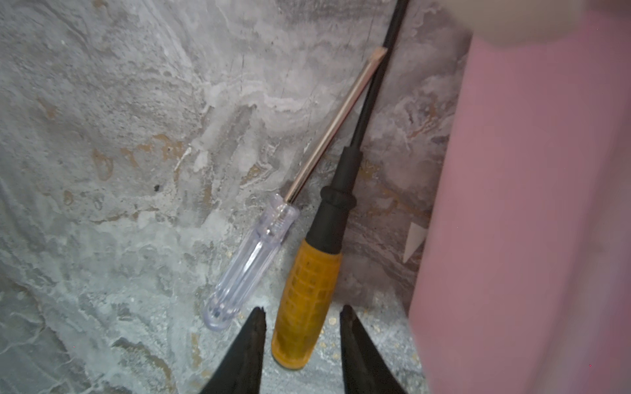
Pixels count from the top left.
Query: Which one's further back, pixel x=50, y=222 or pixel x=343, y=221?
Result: pixel x=50, y=222
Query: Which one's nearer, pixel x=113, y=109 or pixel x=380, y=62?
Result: pixel x=380, y=62
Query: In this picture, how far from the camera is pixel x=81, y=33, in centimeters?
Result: 11cm
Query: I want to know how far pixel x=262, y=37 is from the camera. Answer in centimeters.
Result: 10cm
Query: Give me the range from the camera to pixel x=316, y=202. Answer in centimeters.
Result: 11cm
